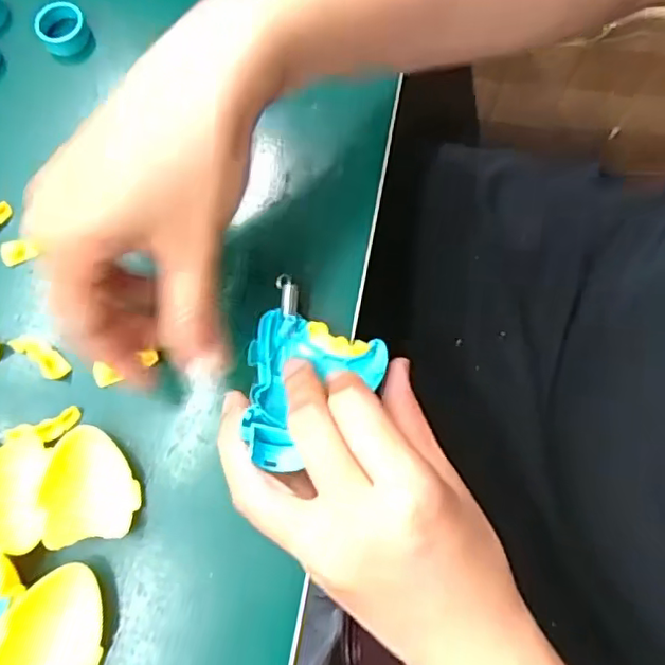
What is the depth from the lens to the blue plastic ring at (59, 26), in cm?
33.4
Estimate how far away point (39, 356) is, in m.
0.28
